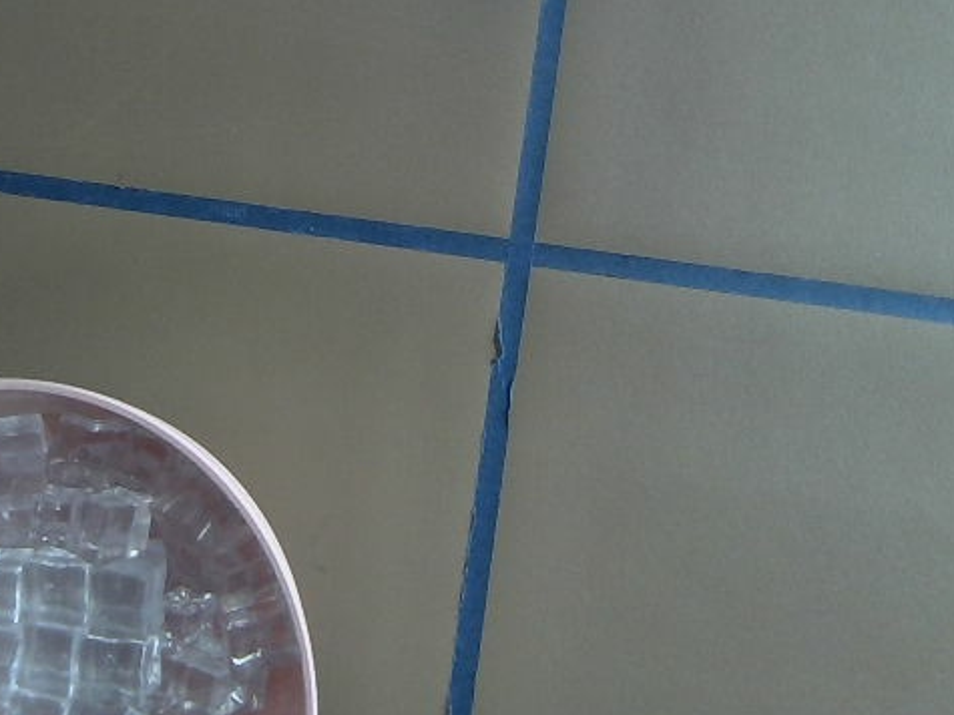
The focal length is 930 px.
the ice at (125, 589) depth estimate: 33.3 cm
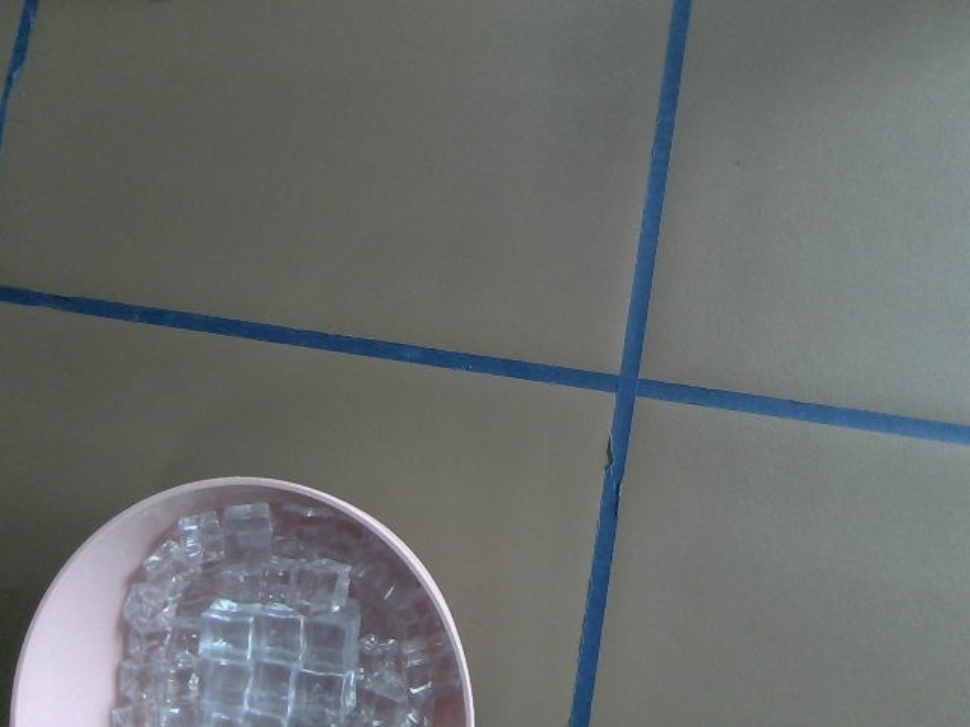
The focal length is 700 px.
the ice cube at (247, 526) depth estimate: 34.9 cm
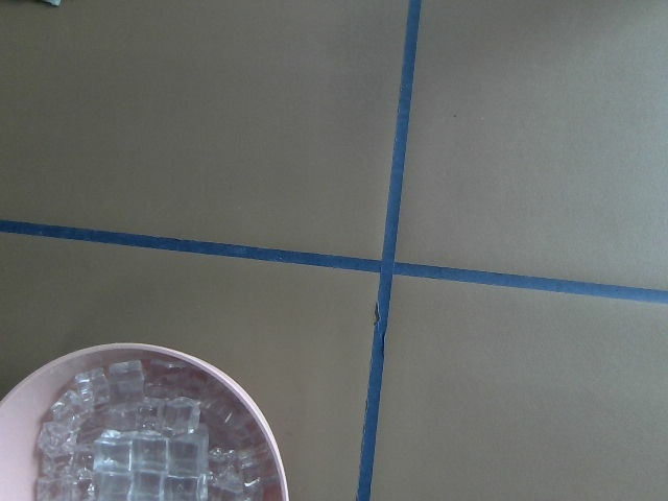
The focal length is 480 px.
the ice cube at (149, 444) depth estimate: 33.0 cm
